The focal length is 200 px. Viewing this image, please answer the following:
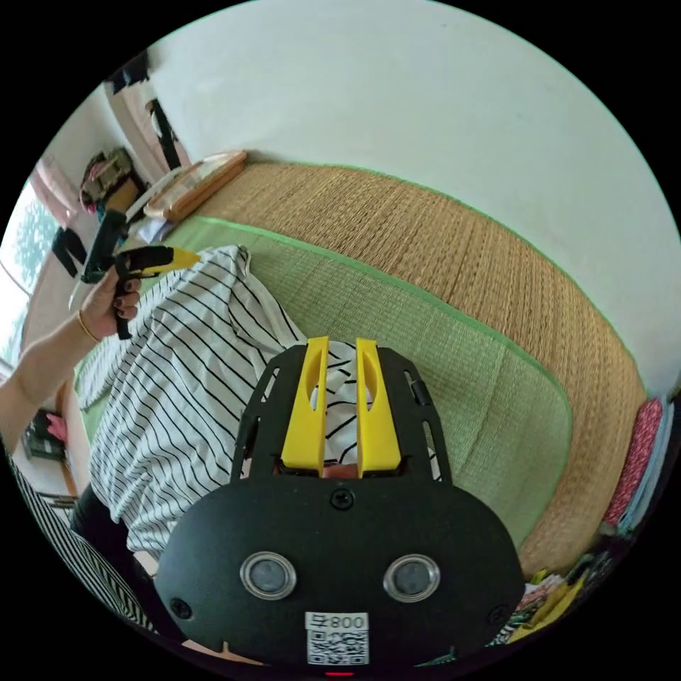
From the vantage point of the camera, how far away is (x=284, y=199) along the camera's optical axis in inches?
17.50

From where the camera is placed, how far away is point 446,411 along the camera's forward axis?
26.8 cm

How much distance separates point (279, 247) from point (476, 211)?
1.669 ft

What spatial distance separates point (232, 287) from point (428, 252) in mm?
396

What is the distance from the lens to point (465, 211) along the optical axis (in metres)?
0.385

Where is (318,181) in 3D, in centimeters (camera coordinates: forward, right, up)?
(45.6, -7.5, 47.7)

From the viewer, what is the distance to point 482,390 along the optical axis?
0.881 ft

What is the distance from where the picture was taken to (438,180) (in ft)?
1.244

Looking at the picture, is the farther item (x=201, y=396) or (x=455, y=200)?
(x=455, y=200)

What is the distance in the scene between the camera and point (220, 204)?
1.588ft

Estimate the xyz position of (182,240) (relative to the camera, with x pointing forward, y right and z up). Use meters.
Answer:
(0.453, -0.512, 0.339)

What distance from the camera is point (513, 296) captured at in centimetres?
31.4

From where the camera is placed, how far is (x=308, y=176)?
0.472 metres

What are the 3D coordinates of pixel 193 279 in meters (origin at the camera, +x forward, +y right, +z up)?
(0.349, -0.330, 0.149)

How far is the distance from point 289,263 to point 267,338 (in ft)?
0.533

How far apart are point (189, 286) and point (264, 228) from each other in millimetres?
224

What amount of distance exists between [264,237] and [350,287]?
0.833 ft

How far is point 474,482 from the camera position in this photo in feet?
0.748

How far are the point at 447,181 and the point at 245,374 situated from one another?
642 mm

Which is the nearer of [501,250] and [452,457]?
[452,457]
